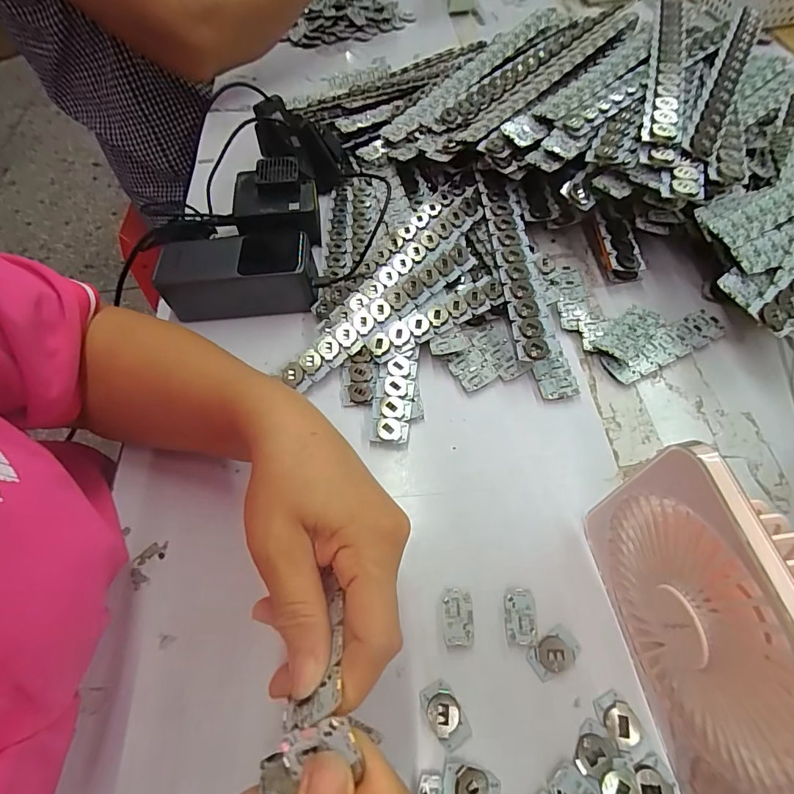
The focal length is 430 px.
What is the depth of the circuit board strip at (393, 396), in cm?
33.5
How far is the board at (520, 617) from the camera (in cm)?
25.8
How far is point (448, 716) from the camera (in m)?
0.236
